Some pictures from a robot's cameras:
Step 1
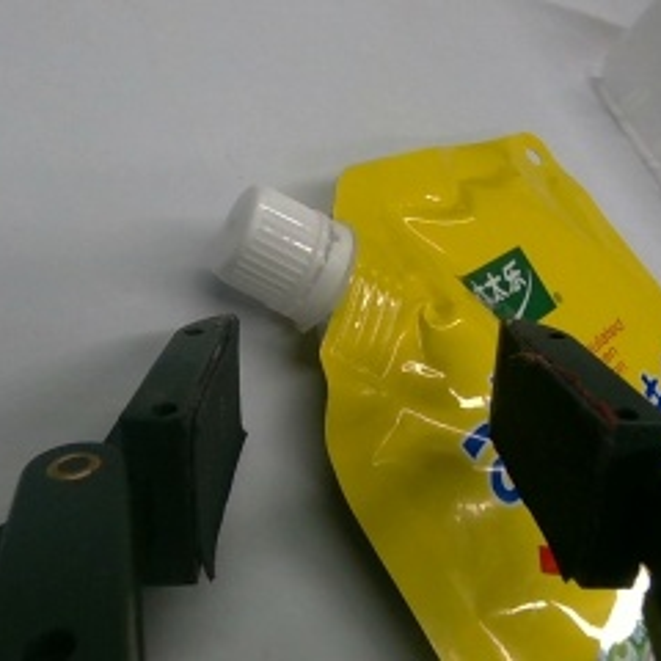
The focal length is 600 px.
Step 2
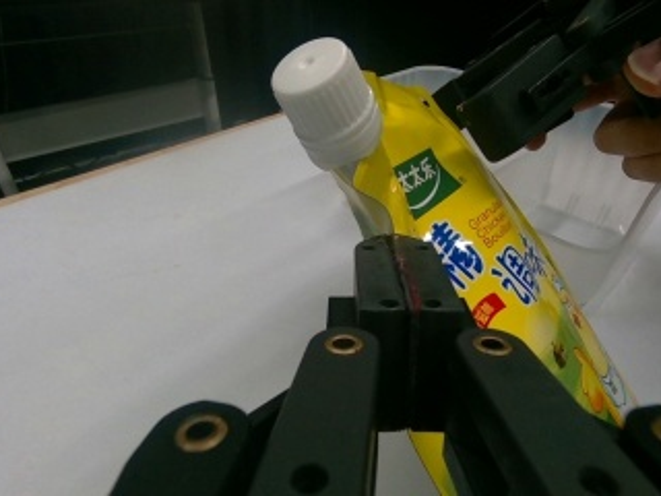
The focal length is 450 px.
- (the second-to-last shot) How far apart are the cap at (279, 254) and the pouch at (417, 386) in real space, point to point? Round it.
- 0.04 meters
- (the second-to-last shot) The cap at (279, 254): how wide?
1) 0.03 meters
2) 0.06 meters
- 1
